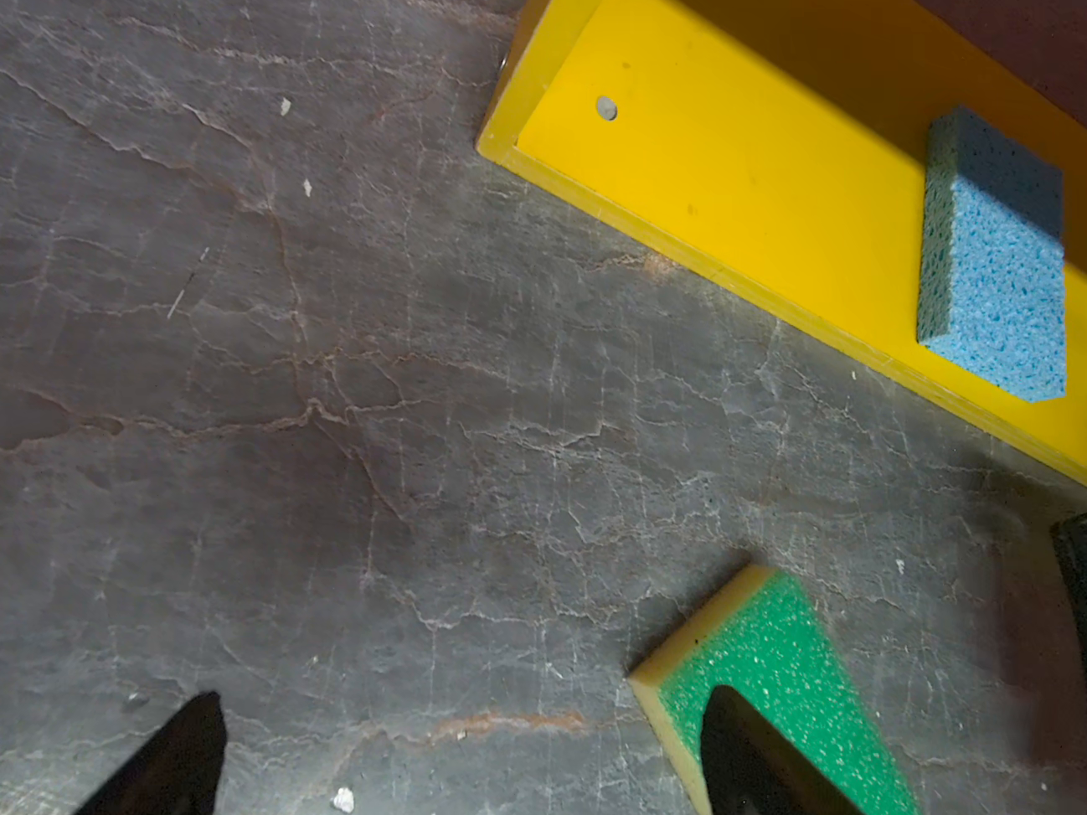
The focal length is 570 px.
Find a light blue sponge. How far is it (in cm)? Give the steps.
Position in the image: (990, 266)
Endpoints: (990, 124), (992, 383)
Size in pixels = √((992 - 990)² + (383 - 124)²) = 259 px
Actual size ≈ 12.2 cm
Distance = focal length × actual size / size in pixels = 570 × 12.2 / 259 = 26.8 cm
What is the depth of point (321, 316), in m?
0.190
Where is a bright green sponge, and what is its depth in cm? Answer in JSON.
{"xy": [789, 677], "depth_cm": 19.6}
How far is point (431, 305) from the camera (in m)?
0.202
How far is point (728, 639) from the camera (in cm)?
19.3
